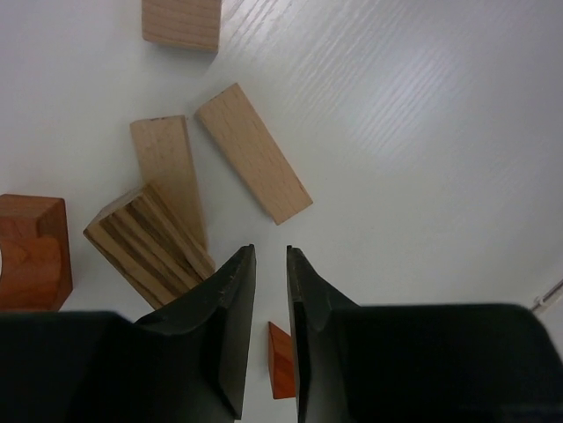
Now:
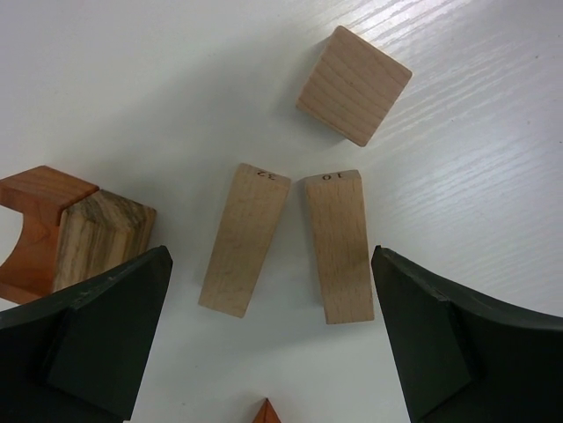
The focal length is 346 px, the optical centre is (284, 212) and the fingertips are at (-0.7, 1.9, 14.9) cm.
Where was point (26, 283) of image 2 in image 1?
[24, 302]
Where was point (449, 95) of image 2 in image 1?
out of view
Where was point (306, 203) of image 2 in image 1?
[205, 126]
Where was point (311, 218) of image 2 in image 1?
[216, 138]
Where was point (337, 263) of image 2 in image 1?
[257, 166]
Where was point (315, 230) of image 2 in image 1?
[223, 146]
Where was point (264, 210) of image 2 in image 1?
[171, 147]
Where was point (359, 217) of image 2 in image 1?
[252, 117]
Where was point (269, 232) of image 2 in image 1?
[185, 164]
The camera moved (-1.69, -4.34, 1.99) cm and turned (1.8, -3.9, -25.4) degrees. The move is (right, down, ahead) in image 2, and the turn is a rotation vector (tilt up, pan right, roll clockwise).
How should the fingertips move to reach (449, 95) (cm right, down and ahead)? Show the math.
Match in image 1: out of view, so can't triangulate
Estimated depth ≈ 14.3 cm
Right of the camera = (x - centre x) * depth / focal length = (449 - 284) * 14.3 / 346 = 6.8 cm
Down from the camera = (y - centre y) * depth / focal length = (95 - 212) * 14.3 / 346 = -4.8 cm
From the fingertips = (right, down, depth) - fingertips = (6.8, -4.8, 14.3) - (-0.7, 1.9, 14.9) = (7.5, -6.7, -0.6) cm
Between the fingers? no
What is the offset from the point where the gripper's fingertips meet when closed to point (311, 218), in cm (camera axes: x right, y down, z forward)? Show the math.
Match in image 1: (216, 138)
Lens distortion: small
Without the rotation = (216, 138) rotated by (-1.8, 3.9, 25.4) degrees = (275, 133)
Parallax in y = 133 - 218 = -85 px
Pixels from centre = 133 - 212 = -79 px
Depth = (focal length * move down - pixels from centre * move ahead) / parallax = (346 * (-4.34) - (-79) * 1.99) / (-85) = (-1501.64 - (-157.21)) / (-85) = -1344.43 / (-85) = 15.8 cm
Right of the camera = (x - centre x) * depth / focal length = (311 - 284) * 15.8 / 346 = 1.2 cm
Down from the camera = (y - centre y) * depth / focal length = (218 - 212) * 15.8 / 346 = 0.3 cm
From the fingertips = (right, down, depth) - fingertips = (1.2, 0.3, 15.8) - (-0.7, 1.9, 14.9) = (1.9, -1.6, 0.9) cm
Between the fingers? no
